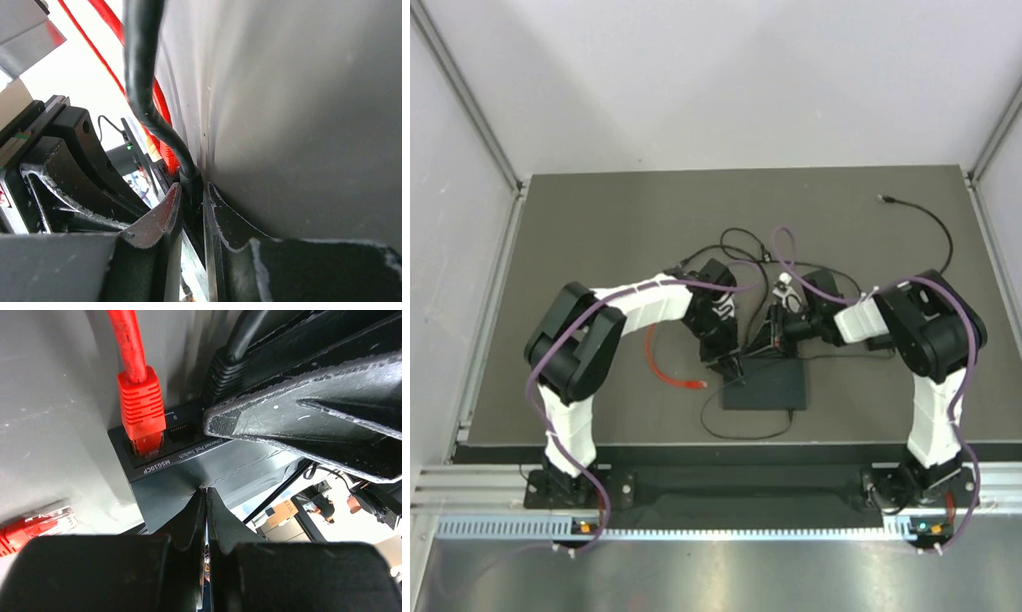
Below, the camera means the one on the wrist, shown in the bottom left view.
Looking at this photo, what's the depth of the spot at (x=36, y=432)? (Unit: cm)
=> 8 centimeters
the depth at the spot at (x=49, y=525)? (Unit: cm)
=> 13 centimeters
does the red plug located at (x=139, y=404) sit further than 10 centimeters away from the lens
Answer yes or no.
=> no
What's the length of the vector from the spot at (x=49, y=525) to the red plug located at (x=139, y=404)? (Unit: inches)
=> 4 inches
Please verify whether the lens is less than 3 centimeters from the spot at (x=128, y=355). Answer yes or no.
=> no
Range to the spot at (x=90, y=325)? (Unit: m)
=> 0.06 meters
